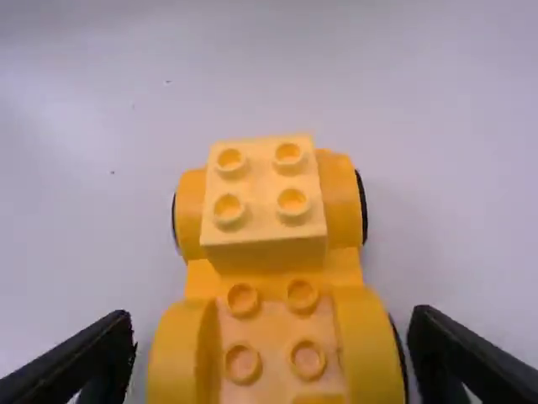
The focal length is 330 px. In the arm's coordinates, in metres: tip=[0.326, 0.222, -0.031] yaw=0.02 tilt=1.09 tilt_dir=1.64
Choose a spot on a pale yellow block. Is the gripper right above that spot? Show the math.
Pale yellow block: at (265, 188)
Where the gripper would land: (272, 326)
Offset right in the image ≈ 0.002 m
Offset up in the image ≈ 0.027 m
Image right, in the arm's axes = (cos(yaw), sin(yaw)) = (cos(0.02), sin(0.02)) = (1.000, 0.020)
Image up, in the arm's axes = (-sin(yaw), cos(yaw)) = (-0.020, 1.000)
Move = offset right · image right + offset up · image up = 0.002 · (1.000, 0.020) + 0.027 · (-0.020, 1.000) = (0.001, 0.027) m
Goal = tip + move = (0.326, 0.222) + (0.001, 0.027) = (0.327, 0.249) m
Length of the move = √(0.001² + 0.027²) = 0.027 m
Lined up (within 0.02 m)? 0.027 ≥ 0.02, so no
